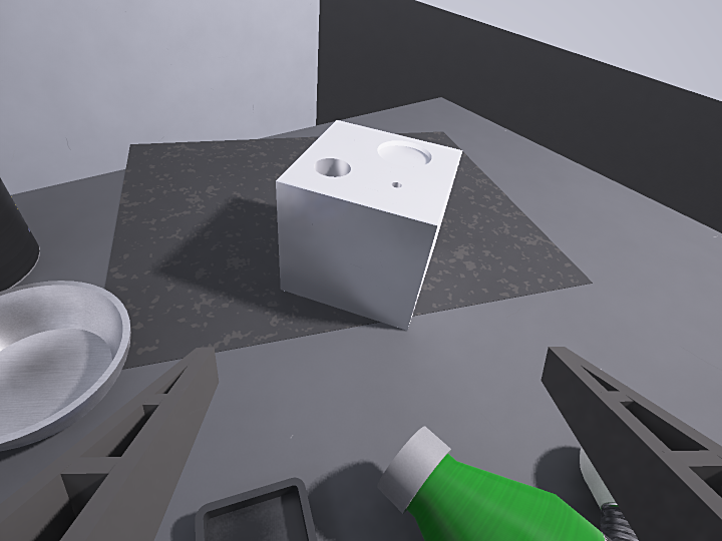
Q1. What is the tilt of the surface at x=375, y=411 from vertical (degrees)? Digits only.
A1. 90

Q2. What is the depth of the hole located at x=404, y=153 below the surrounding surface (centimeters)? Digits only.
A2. 0.3

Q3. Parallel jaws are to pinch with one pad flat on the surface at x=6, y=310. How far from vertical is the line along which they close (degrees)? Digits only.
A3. 68

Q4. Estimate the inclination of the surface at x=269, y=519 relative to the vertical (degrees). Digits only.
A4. 90

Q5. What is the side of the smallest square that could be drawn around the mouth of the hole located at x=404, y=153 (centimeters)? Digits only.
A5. 3.3

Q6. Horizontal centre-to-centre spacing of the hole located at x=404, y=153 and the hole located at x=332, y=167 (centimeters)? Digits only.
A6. 4.8

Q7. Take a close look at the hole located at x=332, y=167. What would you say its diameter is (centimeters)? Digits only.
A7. 2.0

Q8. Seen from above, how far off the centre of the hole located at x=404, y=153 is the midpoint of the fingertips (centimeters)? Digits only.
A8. 16.1

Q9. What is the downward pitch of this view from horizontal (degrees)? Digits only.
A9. 43

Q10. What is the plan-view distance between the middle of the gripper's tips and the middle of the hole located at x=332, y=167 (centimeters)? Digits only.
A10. 13.6

